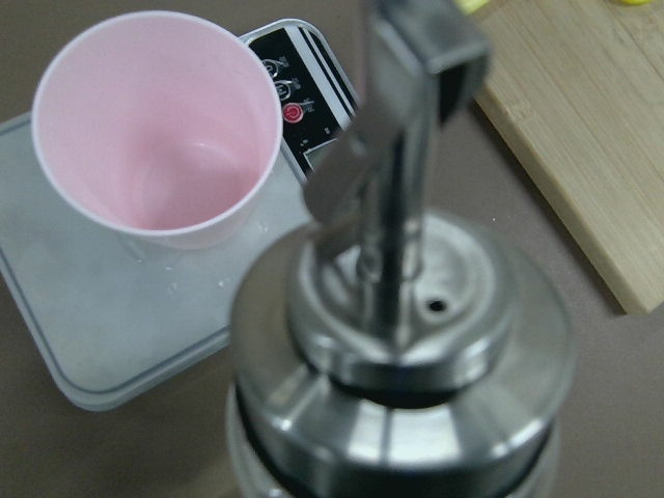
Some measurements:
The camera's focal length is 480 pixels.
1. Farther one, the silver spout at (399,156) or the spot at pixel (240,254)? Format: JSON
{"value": "spot at pixel (240,254)"}
